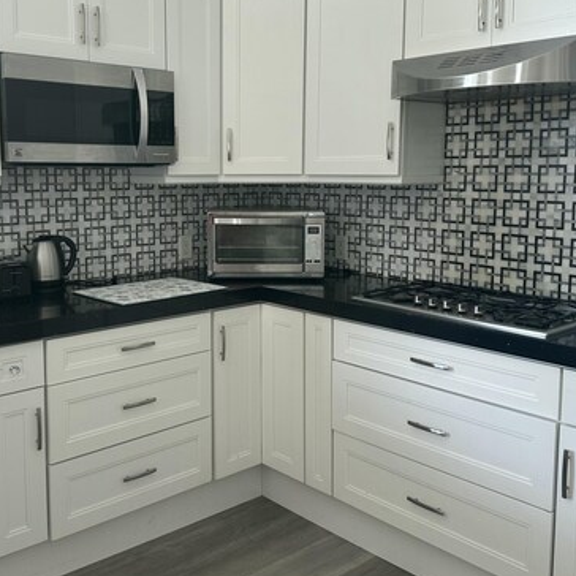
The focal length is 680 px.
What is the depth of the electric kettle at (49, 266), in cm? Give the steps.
Opposite edges: (49, 234), (49, 291)
Real size ≈ 21.9 cm
Size in the image = 291 − 234 = 57 px
Depth = focal length × real size / size in the image = 680 × 21.9 / 57 = 261.3 cm
